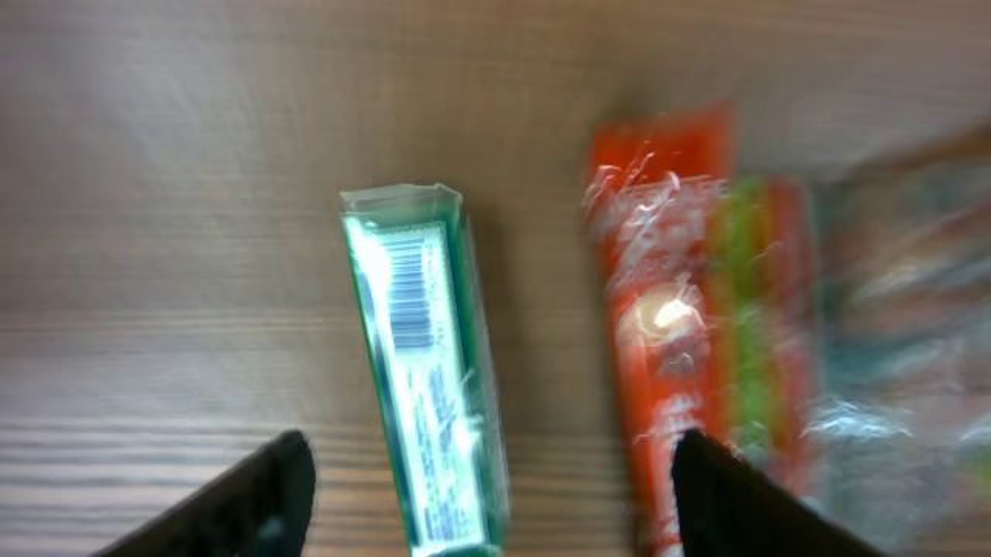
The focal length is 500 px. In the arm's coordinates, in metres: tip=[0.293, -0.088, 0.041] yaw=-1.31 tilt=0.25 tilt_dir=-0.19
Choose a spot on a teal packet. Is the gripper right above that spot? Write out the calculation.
Teal packet: at (414, 269)
Going straight down, the gripper lands at: (482, 405)
Gap right in the image: about -0.015 m
Gap up in the image: about 0.032 m
Image right, in the arm's axes = (cos(yaw), sin(yaw)) = (cos(-1.31), sin(-1.31)) = (0.258, -0.966)
Image up, in the arm's axes = (-sin(yaw), cos(yaw)) = (0.966, 0.258)
Move = gap right * image right + gap up * image up = -0.015 * (0.258, -0.966) + 0.032 * (0.966, 0.258) = (0.027, 0.023) m
New position = tip + move = (0.293, -0.088) + (0.027, 0.023) = (0.320, -0.065) m
Distance to move = sqrt(0.027^2 + 0.023^2) = 0.035 m
Lined up (within 0.02 m)? 0.035 >= 0.02, so no
